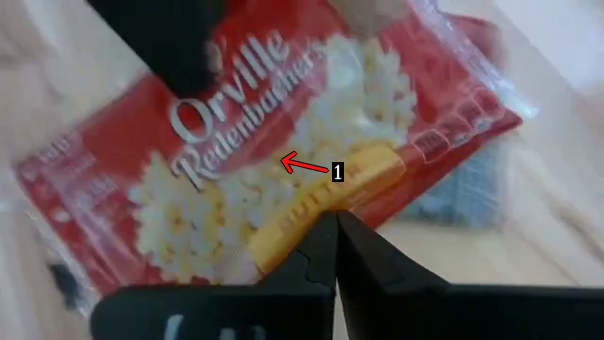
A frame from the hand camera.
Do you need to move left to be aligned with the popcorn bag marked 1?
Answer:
Yes
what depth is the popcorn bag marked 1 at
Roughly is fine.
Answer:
11 centimetres
